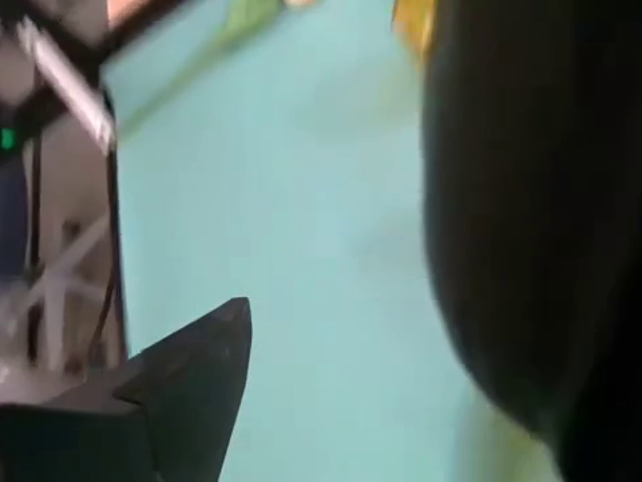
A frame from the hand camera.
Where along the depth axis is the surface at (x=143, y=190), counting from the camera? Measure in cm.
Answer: roughly 49.2 centimeters
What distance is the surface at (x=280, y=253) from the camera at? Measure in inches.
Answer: roughly 14.9 inches
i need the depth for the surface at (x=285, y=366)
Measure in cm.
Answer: roughly 34.7 centimeters
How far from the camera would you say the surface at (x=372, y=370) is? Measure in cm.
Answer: roughly 31.1 centimeters
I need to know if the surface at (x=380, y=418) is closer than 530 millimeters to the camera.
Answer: yes
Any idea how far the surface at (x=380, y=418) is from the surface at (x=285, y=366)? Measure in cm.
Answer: roughly 8.7 centimeters
